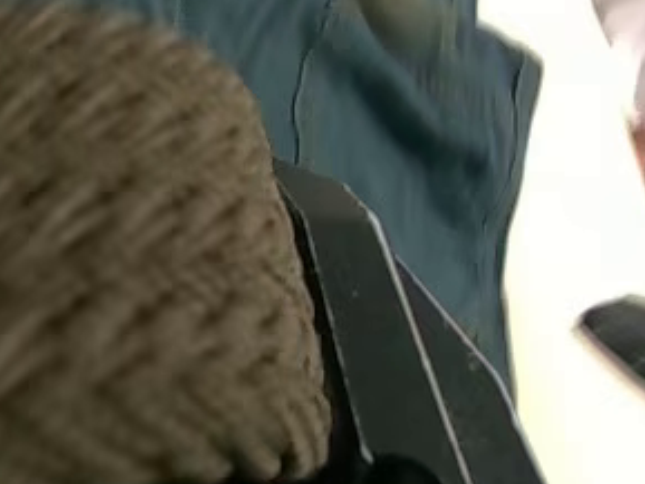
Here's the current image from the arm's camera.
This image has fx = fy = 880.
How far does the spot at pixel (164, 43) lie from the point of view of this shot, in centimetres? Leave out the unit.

6.9

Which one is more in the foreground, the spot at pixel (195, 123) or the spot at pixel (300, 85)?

spot at pixel (195, 123)

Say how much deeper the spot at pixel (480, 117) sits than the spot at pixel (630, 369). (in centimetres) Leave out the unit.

18.4

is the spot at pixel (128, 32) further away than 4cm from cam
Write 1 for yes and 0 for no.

1

